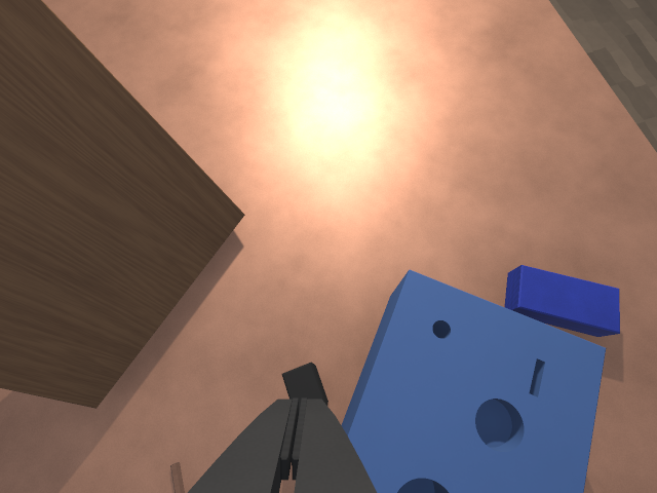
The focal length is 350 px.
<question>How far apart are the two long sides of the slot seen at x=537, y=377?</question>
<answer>0.004m</answer>
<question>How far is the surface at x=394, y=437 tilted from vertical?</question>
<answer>90 deg</answer>
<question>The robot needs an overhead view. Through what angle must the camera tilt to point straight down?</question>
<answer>21 deg</answer>
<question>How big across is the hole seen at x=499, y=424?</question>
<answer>0.022m</answer>
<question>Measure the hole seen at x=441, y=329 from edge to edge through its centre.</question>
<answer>0.009m</answer>
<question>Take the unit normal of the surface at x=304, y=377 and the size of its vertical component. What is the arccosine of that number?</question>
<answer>0 deg</answer>
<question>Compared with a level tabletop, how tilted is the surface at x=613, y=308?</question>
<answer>1 deg</answer>
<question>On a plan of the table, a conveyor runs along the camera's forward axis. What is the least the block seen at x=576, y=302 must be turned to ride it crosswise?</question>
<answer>15 deg</answer>
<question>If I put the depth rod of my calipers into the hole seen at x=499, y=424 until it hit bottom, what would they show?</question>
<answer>0.012m</answer>
